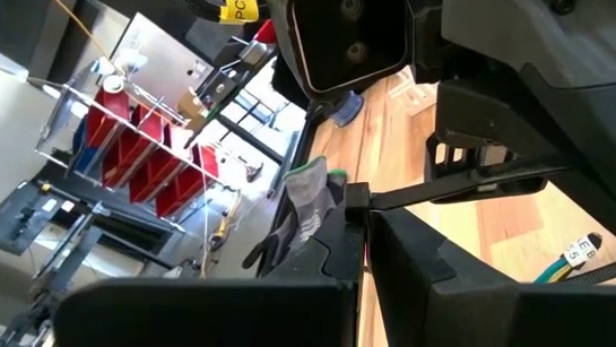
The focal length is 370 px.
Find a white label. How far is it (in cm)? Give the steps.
Position in the image: (581, 251)
Edges: (566, 260), (591, 244)
Size in the image = √((591 − 566)² + (260 − 244)²) = 30 px
True size ≈ 1.8 cm
Distance = focal length × true size ÷ size in the image = 370 × 1.8 ÷ 30 = 22.2 cm
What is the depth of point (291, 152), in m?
3.10
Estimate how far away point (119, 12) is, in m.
3.29
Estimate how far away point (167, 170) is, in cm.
344.3
